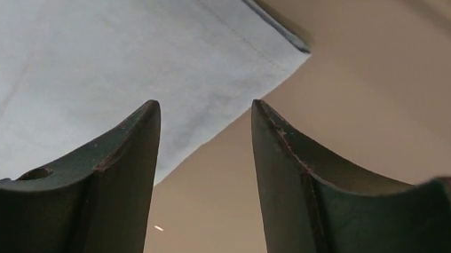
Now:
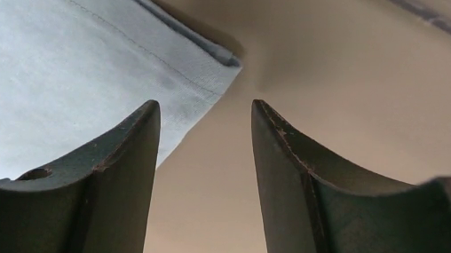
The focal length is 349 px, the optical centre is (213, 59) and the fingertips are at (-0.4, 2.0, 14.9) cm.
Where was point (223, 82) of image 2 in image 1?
[294, 65]
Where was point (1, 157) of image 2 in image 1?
[82, 112]
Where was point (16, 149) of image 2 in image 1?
[98, 106]
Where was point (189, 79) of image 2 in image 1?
[268, 59]
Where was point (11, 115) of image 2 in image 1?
[102, 77]
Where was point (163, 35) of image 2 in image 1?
[253, 23]
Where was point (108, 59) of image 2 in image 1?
[200, 37]
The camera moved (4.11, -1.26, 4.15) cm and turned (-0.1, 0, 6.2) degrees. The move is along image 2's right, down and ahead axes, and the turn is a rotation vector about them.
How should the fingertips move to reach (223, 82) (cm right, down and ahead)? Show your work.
Same point in image 1: (294, 65)
Lens distortion: small
Without the rotation = (294, 65) rotated by (0.1, 0, -6.2) degrees = (294, 56)
Shift in x = 294 - 223 = 71 px
Pixels from centre = 294 - 213 = 81 px
Depth = (focal length × move right - pixels from centre × move ahead) / shift = (349 × 4.11 - 81 × 4.15) / 71 = (1434.39 - 336.15) / 71 = 1098.24 / 71 = 15.5 cm
Right of the camera = (x - centre x) × depth / focal length = (223 - 213) × 15.5 / 349 = 0.4 cm
Down from the camera = (y - centre y) × depth / focal length = (82 - 59) × 15.5 / 349 = 1.0 cm
From the fingertips = (right, down, depth) - fingertips = (0.4, 1.0, 15.5) - (-0.4, 2.0, 14.9) = (0.8, -1.0, 0.6) cm
Between the fingers? maybe
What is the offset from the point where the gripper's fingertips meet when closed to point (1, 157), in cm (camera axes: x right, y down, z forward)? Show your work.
Same point in image 1: (82, 112)
Lens distortion: small
Without the rotation = (82, 112) rotated by (0.1, 0, -6.2) degrees = (88, 125)
Shift in x = 88 - 1 = 87 px
Pixels from centre = 88 - 213 = -125 px
Depth = (focal length × move right - pixels from centre × move ahead) / shift = (349 × 4.11 - (-125) × 4.15) / 87 = (1434.39 - (-518.75)) / 87 = 1953.14 / 87 = 22.4 cm
Right of the camera ≈ -13.8 cm
Down from the camera ≈ 6.4 cm
From the fingertips = (right, down, depth) - fingertips = (-13.8, 6.4, 22.4) - (-0.4, 2.0, 14.9) = (-13.4, 4.4, 7.5) cm
Between the fingers? no
